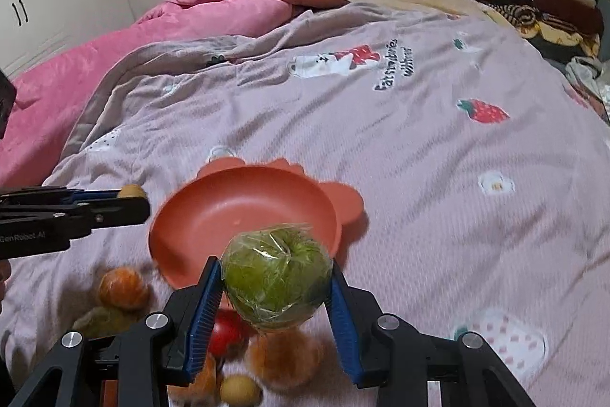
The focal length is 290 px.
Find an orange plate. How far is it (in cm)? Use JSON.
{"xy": [231, 198], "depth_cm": 26.4}
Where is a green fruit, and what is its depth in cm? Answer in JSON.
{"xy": [276, 271], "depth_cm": 10.2}
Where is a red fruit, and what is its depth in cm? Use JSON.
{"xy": [231, 332], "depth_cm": 16.8}
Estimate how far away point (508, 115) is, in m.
0.262
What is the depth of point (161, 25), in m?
0.514
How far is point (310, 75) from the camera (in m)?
0.433
